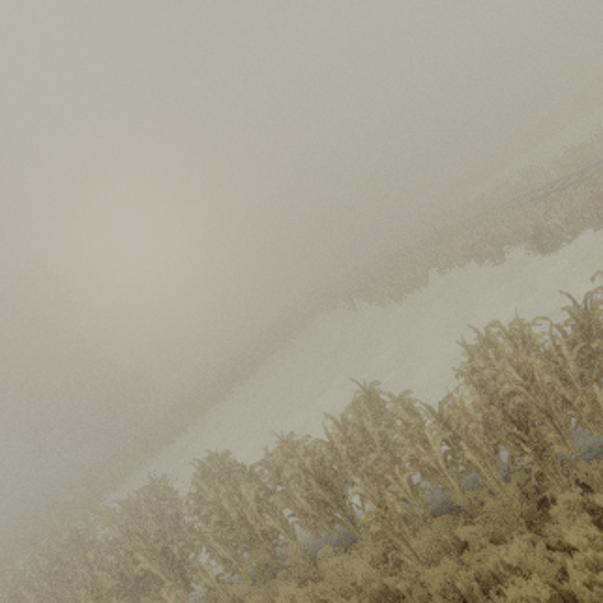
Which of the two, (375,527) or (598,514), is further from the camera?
(375,527)

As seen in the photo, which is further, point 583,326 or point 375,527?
point 583,326

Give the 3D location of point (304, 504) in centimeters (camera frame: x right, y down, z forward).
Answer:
(6, 402, 1122)

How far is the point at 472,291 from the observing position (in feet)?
82.7

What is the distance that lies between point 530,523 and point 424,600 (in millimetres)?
1911

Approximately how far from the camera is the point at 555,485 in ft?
24.6

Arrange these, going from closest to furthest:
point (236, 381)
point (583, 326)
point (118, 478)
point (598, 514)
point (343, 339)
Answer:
point (598, 514), point (583, 326), point (343, 339), point (118, 478), point (236, 381)

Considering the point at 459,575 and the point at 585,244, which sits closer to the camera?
the point at 459,575

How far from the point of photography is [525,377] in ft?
29.3

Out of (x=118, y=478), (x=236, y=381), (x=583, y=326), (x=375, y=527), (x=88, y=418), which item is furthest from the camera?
(x=88, y=418)

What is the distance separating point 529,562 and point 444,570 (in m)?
1.13

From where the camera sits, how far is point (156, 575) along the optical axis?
43.2 ft

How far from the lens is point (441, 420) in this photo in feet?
34.3

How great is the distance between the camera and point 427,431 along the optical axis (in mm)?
9537

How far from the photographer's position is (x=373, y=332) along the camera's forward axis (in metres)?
30.7

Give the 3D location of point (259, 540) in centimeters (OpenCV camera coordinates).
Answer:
(-89, 505, 1195)

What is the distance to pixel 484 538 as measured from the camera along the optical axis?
7822 mm

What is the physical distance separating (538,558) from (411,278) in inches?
1021

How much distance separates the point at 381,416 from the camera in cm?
1468
